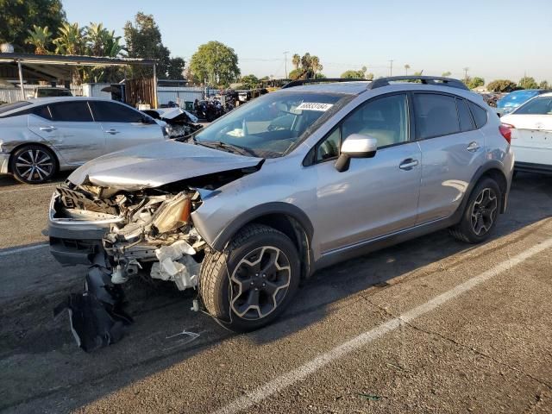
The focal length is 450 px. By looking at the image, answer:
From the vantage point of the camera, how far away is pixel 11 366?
2.85 m

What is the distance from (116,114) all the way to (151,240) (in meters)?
6.66

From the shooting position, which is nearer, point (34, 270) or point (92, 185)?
point (92, 185)

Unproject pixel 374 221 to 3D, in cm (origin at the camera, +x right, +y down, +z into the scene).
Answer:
(85, 12, 387)

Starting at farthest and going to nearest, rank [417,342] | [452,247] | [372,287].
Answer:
[452,247] > [372,287] > [417,342]

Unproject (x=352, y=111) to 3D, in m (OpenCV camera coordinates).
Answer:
(0.63, -0.79, 3.71)

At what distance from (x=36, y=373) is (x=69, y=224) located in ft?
3.48

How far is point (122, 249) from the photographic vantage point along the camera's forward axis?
10.0 ft

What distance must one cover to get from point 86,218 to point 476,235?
157 inches

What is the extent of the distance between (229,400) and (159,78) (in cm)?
7238

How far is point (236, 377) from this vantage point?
8.99ft

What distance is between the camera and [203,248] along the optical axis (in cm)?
307

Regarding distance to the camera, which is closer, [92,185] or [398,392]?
[398,392]

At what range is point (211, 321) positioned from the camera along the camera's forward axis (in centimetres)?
340

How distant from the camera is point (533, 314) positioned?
11.7 feet

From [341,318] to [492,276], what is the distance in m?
1.74

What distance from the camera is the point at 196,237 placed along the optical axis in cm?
308

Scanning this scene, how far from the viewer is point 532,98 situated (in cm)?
816

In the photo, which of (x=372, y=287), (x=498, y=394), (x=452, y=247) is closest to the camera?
(x=498, y=394)

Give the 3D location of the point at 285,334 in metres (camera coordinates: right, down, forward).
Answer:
(0.07, 0.91, 3.22)

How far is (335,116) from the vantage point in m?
3.63

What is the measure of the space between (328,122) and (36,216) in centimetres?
453
